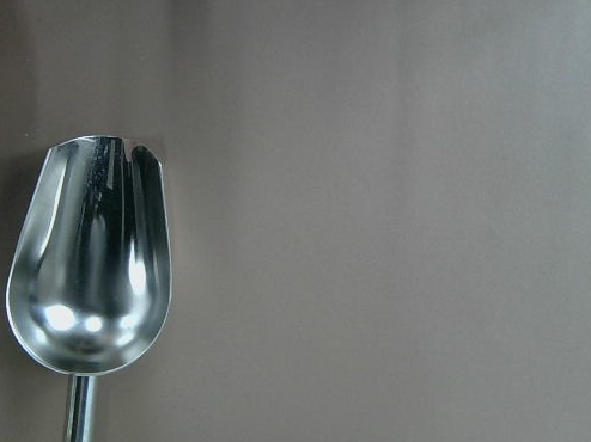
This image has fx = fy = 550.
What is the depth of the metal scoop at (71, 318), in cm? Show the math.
Actual span: about 9.0 cm
Edges: (7, 301), (153, 341)
Span in pixels = sqrt((153 - 7)^2 + (341 - 301)^2) = 151 px
Depth = focal length * actual span / span in pixels = 550 * 9.0 / 151 = 32.8 cm
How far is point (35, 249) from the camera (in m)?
0.336
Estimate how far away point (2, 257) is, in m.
0.365
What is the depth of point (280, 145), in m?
0.373
